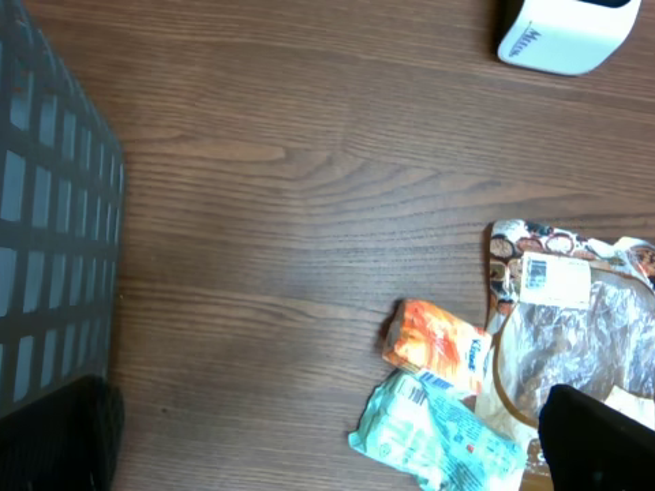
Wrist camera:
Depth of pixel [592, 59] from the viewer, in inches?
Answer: 14.3 in.
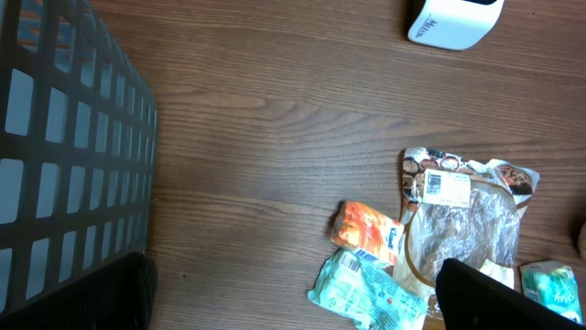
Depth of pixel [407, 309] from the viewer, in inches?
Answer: 12.5 in.
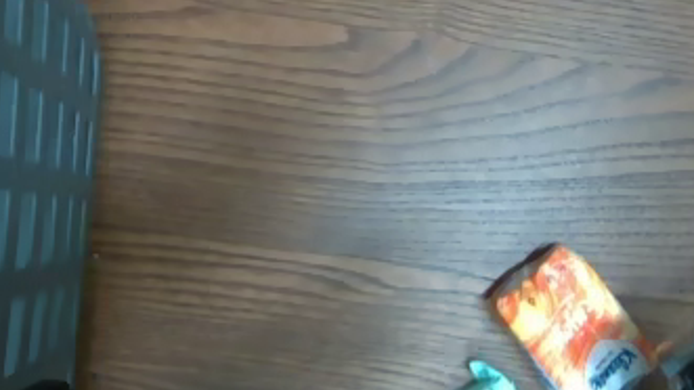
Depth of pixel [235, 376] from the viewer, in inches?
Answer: 14.1 in.
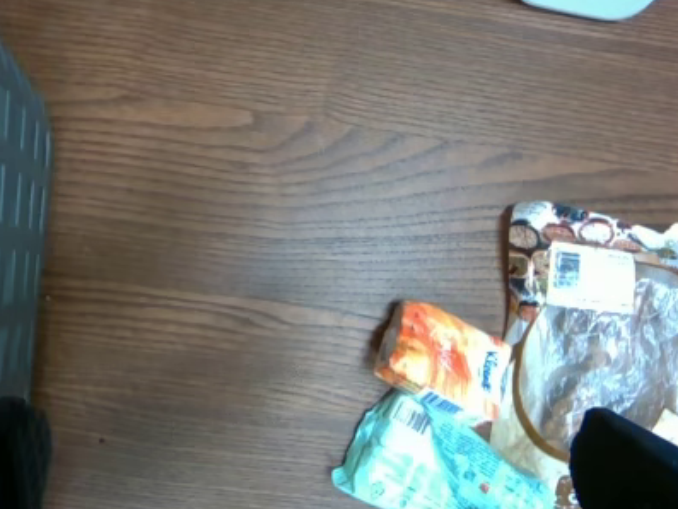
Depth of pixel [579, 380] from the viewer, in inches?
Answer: 13.9 in.
